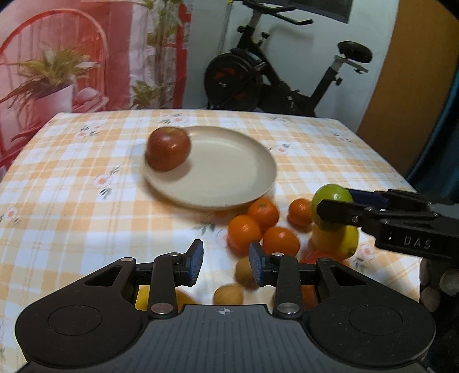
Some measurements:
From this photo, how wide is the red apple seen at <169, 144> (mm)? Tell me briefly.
Looks like 61 mm.
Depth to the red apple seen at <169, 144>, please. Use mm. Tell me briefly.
Approximately 272 mm.
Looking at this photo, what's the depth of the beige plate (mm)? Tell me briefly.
Somewhere near 327 mm.
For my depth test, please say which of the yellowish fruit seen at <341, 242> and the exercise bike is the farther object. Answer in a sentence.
The exercise bike is further.
